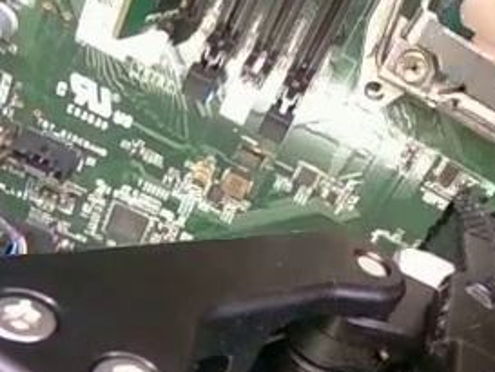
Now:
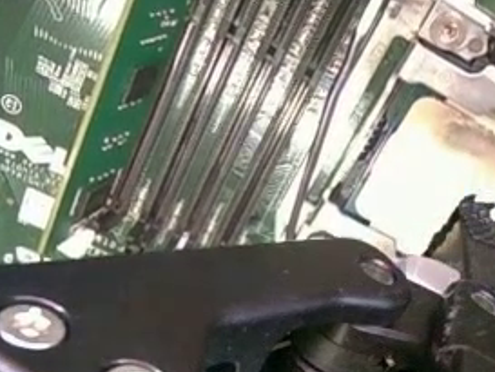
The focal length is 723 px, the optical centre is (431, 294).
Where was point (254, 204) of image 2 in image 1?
[342, 17]
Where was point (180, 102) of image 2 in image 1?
out of view
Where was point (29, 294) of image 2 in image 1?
on the gripper
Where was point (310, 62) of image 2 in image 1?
out of view
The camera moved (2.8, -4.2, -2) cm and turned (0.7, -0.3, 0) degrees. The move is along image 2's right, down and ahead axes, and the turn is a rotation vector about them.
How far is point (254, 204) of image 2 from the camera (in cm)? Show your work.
Same point in image 1: (342, 17)
Lens distortion: small
Corrected for the turn = (342, 17) rotated by (-0.7, 0.3, 0) degrees = (346, 27)
Parallax in y = 27 - 204 = -177 px
Pixels from centre = 27 - 294 = -267 px
Depth = (focal length × move down - pixels from centre × move ahead) / parallax = (723 × (-4.2) - (-267) × (-2)) / (-177) = (-3036.6 - 534) / (-177) = -3570.6 / (-177) = 20.2 cm
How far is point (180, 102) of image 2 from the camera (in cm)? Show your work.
Same point in image 1: out of view, so can't triangulate
Estimated depth ≈ 18.1 cm
